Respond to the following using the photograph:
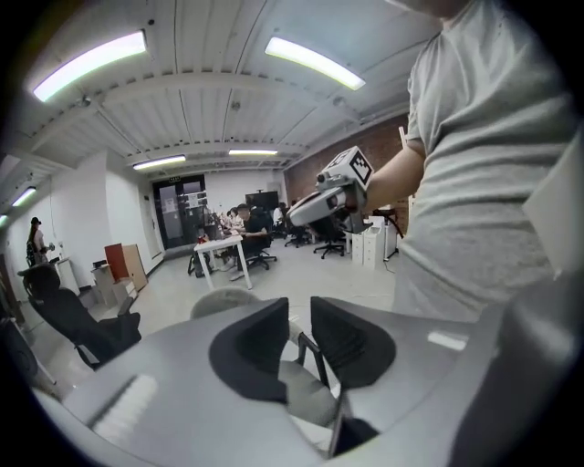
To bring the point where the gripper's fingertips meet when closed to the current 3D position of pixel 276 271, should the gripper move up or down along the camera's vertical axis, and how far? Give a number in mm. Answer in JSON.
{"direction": "down", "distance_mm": 678}

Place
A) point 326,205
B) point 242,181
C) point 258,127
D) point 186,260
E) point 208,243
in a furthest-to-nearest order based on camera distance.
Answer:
point 242,181, point 186,260, point 258,127, point 208,243, point 326,205

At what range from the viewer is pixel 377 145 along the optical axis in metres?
2.22

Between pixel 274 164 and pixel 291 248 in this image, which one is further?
pixel 274 164

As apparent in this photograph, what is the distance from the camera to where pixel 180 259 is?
11.539 feet

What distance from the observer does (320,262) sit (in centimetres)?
248.6

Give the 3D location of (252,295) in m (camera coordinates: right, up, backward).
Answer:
(-0.179, -0.273, -0.523)

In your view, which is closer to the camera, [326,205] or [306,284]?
[326,205]

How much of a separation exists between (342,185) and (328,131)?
3913 millimetres

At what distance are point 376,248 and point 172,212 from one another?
569.2 centimetres

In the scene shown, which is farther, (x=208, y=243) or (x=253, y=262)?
(x=253, y=262)

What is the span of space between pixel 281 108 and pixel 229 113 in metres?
0.96

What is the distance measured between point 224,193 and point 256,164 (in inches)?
60.08

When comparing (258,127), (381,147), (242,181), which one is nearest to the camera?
(381,147)

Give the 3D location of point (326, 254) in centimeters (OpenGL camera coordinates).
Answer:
(64.1, -51.1, -278.4)

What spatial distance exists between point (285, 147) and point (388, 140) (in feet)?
9.11

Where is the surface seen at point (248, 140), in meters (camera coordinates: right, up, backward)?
(-1.212, 2.353, -3.072)

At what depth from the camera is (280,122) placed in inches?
99.23

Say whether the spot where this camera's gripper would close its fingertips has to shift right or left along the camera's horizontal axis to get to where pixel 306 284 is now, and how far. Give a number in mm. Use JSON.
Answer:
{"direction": "right", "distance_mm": 144}

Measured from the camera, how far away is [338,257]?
2.57m

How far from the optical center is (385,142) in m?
2.06

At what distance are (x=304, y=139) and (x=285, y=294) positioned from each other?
12.807 feet

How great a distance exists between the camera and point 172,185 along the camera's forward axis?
358.0cm

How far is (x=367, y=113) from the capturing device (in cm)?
220.8

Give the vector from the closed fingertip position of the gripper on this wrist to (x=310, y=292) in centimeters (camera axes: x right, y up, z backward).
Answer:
(18.8, -74.1, -154.8)

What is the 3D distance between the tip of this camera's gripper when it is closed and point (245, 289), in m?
0.51

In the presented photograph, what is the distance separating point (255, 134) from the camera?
113.13 inches
